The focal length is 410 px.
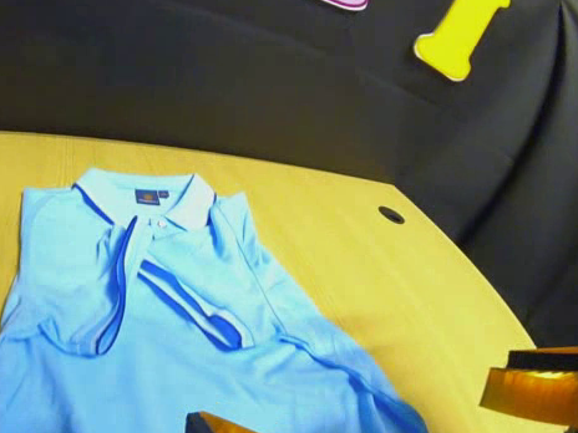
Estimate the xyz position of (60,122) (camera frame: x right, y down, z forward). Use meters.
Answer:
(-0.299, -0.155, 0.466)

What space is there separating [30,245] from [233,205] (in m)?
0.244

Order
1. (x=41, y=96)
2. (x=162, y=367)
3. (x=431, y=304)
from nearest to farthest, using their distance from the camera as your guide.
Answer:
1. (x=162, y=367)
2. (x=41, y=96)
3. (x=431, y=304)

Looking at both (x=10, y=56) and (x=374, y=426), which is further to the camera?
(x=10, y=56)

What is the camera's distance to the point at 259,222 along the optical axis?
49.0cm

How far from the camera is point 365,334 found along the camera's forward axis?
0.391 metres

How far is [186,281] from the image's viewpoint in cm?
31.8

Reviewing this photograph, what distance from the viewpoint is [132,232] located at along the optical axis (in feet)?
1.086

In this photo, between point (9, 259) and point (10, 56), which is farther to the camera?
point (10, 56)

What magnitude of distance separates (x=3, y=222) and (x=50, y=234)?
0.052m

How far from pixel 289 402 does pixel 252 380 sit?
0.036 metres

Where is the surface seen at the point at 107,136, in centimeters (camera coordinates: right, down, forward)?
(-25.0, -13.6, 51.8)

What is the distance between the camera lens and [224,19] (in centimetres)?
45.8

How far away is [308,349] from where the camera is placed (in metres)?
0.323

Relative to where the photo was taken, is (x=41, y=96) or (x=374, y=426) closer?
(x=374, y=426)

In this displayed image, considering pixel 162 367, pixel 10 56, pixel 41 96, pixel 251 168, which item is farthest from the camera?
pixel 251 168

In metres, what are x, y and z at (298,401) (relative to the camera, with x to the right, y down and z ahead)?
(0.020, 0.152, 0.276)

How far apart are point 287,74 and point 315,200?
21.4 cm

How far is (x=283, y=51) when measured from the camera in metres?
0.519

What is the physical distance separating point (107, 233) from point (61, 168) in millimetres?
150

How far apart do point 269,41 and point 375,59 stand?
0.199 metres

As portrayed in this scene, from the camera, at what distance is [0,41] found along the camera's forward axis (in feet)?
1.112

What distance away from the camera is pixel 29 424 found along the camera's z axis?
0.160 metres
